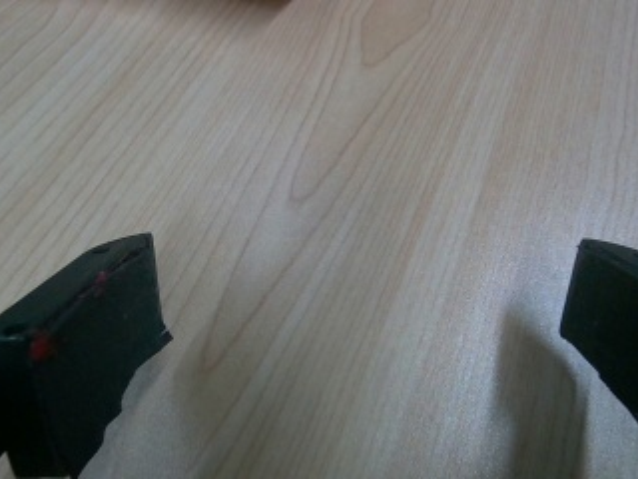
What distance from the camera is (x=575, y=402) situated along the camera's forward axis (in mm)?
93

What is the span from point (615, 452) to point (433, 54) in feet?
0.406

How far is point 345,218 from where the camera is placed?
0.118 meters

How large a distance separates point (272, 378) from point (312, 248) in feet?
0.113

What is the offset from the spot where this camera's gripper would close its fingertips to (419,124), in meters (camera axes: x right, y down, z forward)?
(0.020, -0.042, 0.020)

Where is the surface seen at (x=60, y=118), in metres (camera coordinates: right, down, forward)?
(-0.086, -0.040, 0.143)

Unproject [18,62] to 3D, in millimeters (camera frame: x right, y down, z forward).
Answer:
(-111, -66, 159)

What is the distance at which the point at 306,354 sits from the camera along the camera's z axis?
0.101 m

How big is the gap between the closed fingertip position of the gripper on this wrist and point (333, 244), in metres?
0.009

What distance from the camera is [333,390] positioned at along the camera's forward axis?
0.317 feet

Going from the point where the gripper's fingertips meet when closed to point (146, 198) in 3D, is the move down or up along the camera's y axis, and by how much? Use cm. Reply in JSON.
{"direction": "up", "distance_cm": 1.8}

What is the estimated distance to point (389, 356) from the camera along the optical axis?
0.100 m

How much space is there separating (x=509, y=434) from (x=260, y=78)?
126 millimetres

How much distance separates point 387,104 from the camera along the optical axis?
137 millimetres

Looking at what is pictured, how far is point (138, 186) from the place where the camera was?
12.8cm

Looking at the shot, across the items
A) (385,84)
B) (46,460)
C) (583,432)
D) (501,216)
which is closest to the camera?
(46,460)

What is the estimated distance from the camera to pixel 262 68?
149 mm

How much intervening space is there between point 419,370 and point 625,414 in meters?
0.044

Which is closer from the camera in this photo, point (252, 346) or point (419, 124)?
point (252, 346)

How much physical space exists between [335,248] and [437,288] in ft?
0.091

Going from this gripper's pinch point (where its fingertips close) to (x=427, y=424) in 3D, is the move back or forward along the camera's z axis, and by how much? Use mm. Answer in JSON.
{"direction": "back", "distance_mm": 20}

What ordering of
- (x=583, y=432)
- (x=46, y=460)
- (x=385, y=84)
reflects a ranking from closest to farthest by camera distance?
(x=46, y=460) → (x=583, y=432) → (x=385, y=84)

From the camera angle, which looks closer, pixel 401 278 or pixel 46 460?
pixel 46 460

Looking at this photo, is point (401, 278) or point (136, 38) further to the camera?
point (136, 38)

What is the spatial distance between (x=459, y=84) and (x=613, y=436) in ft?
0.345

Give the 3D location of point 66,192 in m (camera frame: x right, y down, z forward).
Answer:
(-0.075, -0.014, 0.128)

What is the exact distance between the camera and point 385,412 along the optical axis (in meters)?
0.094
